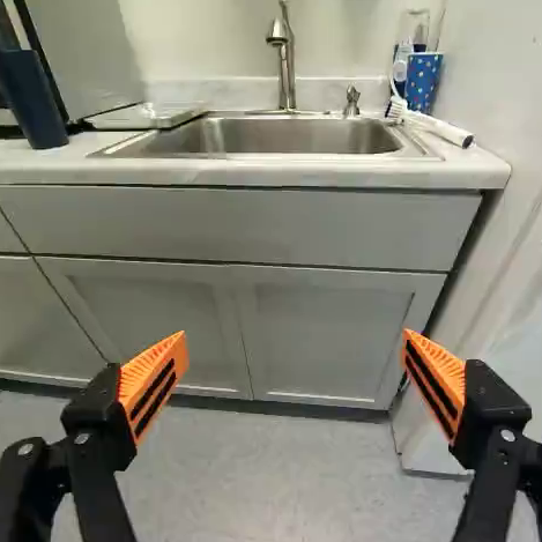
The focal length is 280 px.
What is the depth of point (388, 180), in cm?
44.3
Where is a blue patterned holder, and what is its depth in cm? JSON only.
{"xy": [421, 81], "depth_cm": 72.0}
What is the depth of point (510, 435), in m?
0.10
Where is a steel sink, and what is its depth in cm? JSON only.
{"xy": [281, 136], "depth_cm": 84.0}
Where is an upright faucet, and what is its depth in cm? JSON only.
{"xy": [284, 57], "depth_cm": 73.2}
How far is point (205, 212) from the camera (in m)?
0.50
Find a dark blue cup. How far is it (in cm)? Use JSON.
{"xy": [26, 98], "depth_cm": 50.0}
